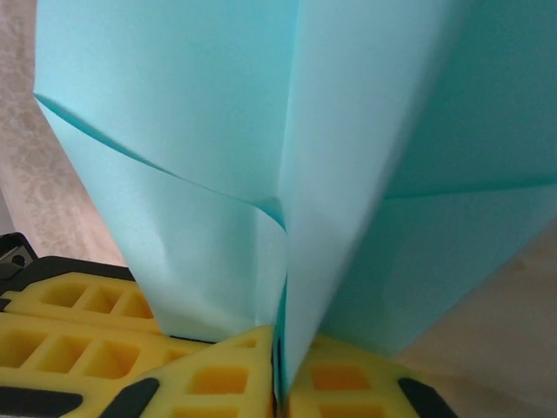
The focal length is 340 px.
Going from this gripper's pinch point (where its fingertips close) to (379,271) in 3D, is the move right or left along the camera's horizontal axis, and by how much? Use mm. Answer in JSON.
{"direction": "right", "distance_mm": 24}

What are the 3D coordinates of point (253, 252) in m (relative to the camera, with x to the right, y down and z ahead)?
(-0.006, 0.010, 0.089)

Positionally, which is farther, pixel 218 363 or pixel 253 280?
pixel 253 280

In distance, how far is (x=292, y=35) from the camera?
6.9 centimetres

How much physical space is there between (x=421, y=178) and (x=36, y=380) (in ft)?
0.310

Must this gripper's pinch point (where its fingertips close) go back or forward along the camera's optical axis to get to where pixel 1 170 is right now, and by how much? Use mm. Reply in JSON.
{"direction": "forward", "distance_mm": 358}

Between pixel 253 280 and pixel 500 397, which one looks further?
pixel 253 280

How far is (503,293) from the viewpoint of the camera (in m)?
0.064

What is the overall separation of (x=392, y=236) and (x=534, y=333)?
0.102 ft

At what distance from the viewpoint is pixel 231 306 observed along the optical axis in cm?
9.6

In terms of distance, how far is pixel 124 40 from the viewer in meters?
0.072

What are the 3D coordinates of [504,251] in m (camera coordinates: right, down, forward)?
(0.042, 0.007, 0.063)

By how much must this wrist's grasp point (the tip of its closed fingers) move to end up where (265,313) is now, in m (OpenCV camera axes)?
(-0.004, -0.008, 0.001)

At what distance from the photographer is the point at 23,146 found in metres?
0.317

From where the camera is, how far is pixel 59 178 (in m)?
0.260

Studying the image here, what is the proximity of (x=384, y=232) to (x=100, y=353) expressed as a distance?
0.246 feet

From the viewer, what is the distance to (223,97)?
0.075 meters

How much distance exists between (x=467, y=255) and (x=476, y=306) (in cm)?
1.1

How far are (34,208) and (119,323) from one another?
0.352 meters

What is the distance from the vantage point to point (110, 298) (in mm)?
104

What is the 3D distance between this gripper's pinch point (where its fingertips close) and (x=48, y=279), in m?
0.074

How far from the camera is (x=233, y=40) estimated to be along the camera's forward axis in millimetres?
70

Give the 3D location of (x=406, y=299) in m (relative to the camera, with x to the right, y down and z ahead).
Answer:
(0.030, 0.021, 0.081)
